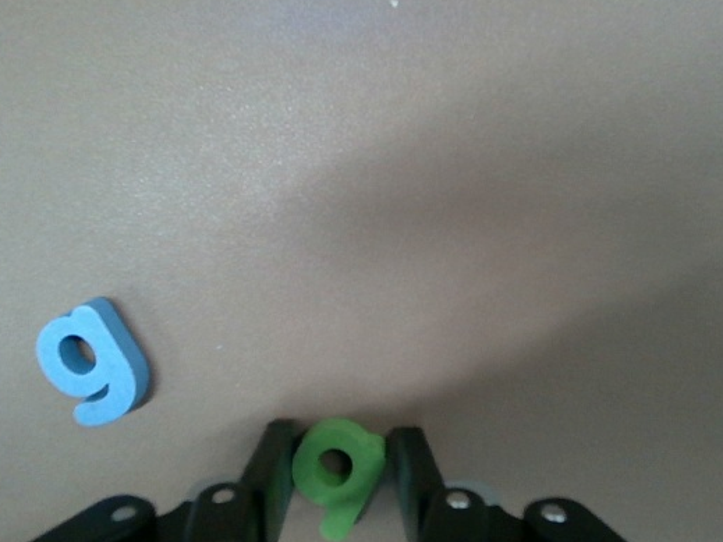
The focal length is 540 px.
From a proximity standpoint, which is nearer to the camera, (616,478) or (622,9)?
(622,9)

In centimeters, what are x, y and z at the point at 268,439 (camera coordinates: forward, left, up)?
(14.8, 2.5, -4.6)

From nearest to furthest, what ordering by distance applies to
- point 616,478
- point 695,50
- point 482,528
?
point 482,528
point 695,50
point 616,478

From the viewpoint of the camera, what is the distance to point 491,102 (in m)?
0.138

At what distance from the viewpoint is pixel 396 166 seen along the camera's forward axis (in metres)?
0.144

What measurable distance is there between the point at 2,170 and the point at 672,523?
21.8 centimetres

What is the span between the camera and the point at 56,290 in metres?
0.162

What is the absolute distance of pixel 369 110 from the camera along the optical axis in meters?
0.142

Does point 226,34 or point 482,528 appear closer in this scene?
point 482,528

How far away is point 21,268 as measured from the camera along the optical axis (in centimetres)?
16.2

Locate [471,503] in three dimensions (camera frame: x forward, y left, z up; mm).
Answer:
(117, -24, -50)

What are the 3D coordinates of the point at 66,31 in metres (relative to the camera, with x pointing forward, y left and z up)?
(0.148, 0.081, 0.066)

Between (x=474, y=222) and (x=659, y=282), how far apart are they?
0.172 ft

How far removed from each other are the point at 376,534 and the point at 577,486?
6.1 centimetres

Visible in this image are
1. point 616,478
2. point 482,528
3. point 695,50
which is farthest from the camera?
point 616,478

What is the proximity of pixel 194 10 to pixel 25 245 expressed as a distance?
8.4 centimetres

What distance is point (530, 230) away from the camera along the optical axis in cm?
14.2

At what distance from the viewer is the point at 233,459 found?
16.4 centimetres

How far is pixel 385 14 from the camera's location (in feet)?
0.451

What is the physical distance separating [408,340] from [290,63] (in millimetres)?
82

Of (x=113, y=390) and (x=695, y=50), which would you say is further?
(x=113, y=390)

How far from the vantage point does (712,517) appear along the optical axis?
0.150 meters
